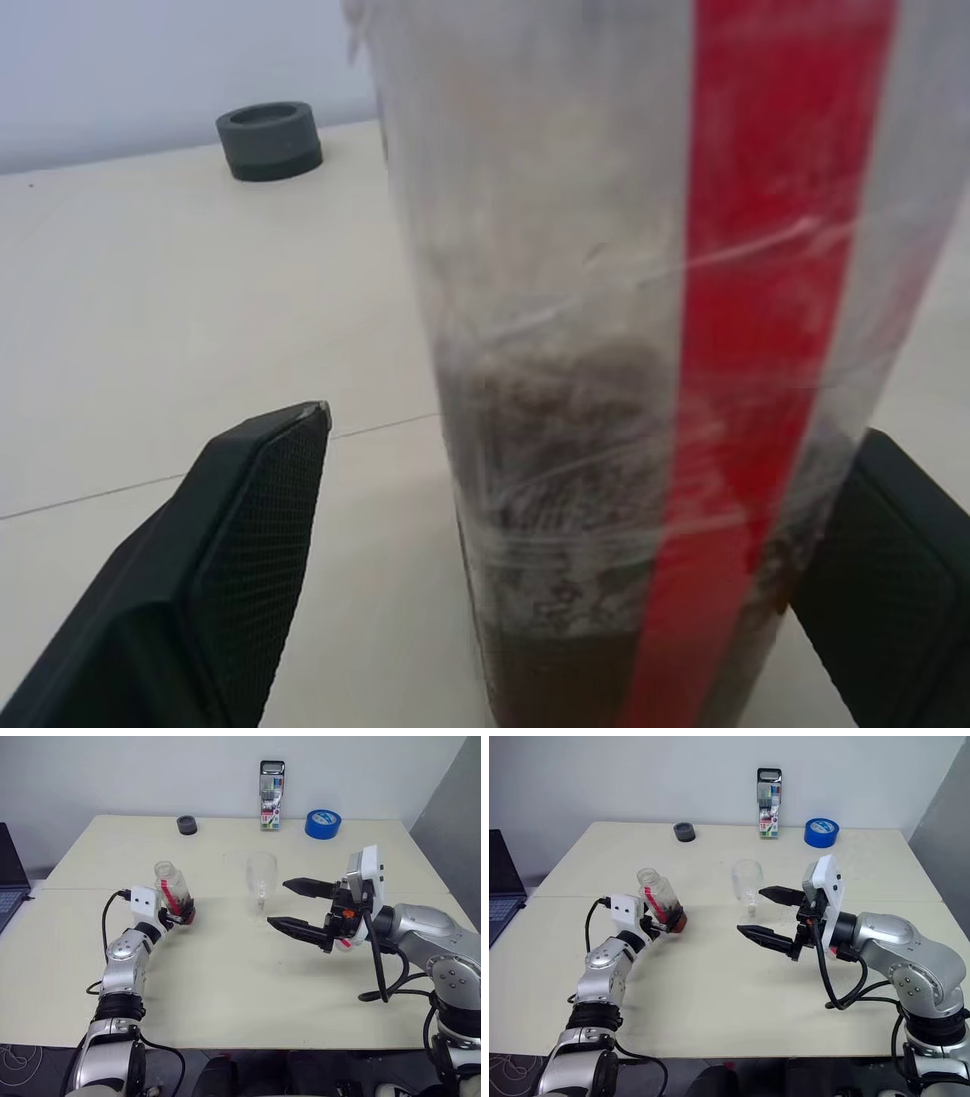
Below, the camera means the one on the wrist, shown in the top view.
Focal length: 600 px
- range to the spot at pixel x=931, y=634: 6.0 centimetres
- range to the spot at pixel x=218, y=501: 6.5 centimetres
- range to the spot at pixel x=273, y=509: 7.4 centimetres
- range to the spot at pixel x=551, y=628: 6.8 centimetres
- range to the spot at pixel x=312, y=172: 38.9 centimetres
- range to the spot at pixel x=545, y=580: 6.5 centimetres
